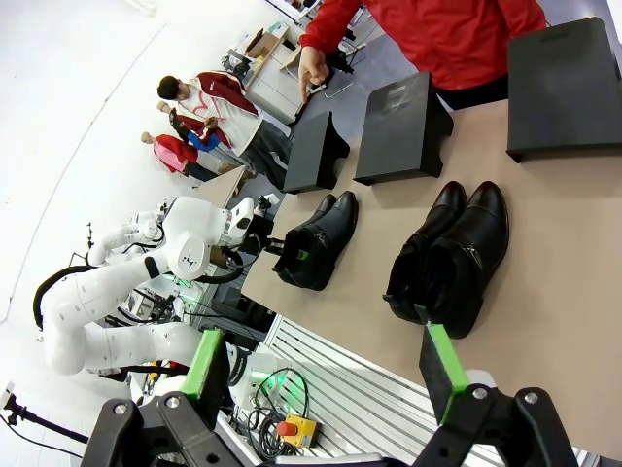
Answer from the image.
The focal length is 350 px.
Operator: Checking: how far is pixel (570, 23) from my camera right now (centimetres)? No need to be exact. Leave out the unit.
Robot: 40
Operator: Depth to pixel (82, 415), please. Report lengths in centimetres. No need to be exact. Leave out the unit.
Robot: 276
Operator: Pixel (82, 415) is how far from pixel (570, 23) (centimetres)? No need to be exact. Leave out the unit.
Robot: 427
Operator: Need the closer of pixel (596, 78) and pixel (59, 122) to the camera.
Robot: pixel (596, 78)
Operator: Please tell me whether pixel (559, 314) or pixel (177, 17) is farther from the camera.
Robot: pixel (177, 17)
